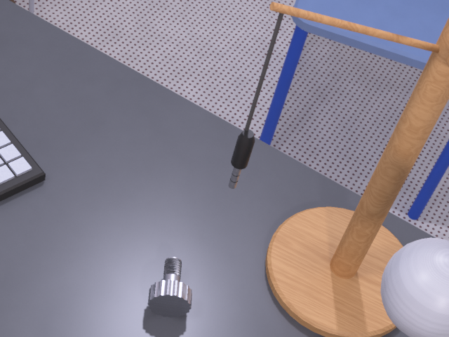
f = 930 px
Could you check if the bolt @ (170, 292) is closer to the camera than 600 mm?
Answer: No
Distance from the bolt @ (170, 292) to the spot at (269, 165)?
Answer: 218 mm
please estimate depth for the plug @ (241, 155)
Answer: 699 mm
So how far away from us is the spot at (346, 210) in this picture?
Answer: 929 mm
